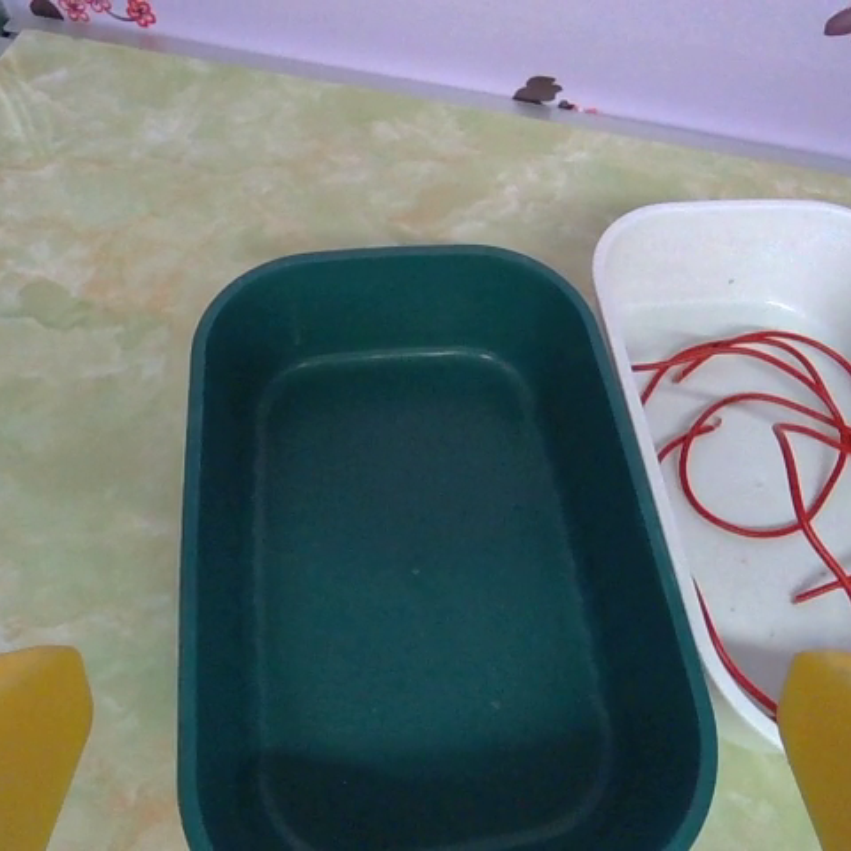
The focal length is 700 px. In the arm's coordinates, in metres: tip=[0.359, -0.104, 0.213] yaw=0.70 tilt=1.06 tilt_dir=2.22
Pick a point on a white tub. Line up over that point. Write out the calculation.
White tub: pixel (780, 217)
Spot straight below the gripper: (383, 770)
Error right in the picture ≈ 0.179 m
Error up in the picture ≈ 0.241 m
Picture right, in the arm's axes = (cos(yaw), sin(yaw)) = (cos(0.70), sin(0.70)) = (0.765, 0.644)
Picture up, in the arm's axes = (-sin(yaw), cos(yaw)) = (-0.644, 0.765)
Move = error right · picture right + error up · picture up = 0.179 · (0.765, 0.644) + 0.241 · (-0.644, 0.765) = (-0.018, 0.300) m
Goal = tip + move = (0.359, -0.104) + (-0.018, 0.300) = (0.341, 0.196) m
Distance to move = √((-0.018)² + 0.300²) = 0.301 m
Lined up before moving (within 0.02 m)? 0.301 ≥ 0.02, so no
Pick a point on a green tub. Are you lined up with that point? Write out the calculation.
Green tub: pixel (204, 532)
Spot straight below the gripper: (383, 770)
Error right in the picture ≈ -0.068 m
Error up in the picture ≈ 0.068 m
Picture right, in the arm's axes = (cos(yaw), sin(yaw)) = (cos(0.70), sin(0.70)) = (0.765, 0.644)
Picture up, in the arm's axes = (-sin(yaw), cos(yaw)) = (-0.644, 0.765)
Move = error right · picture right + error up · picture up = -0.068 · (0.765, 0.644) + 0.068 · (-0.644, 0.765) = (-0.096, 0.008) m
Goal = tip + move = (0.359, -0.104) + (-0.096, 0.008) = (0.263, -0.096) m
Distance to move = √((-0.096)² + 0.008²) = 0.096 m
Lined up (within 0.02 m)? 0.096 ≥ 0.02, so no
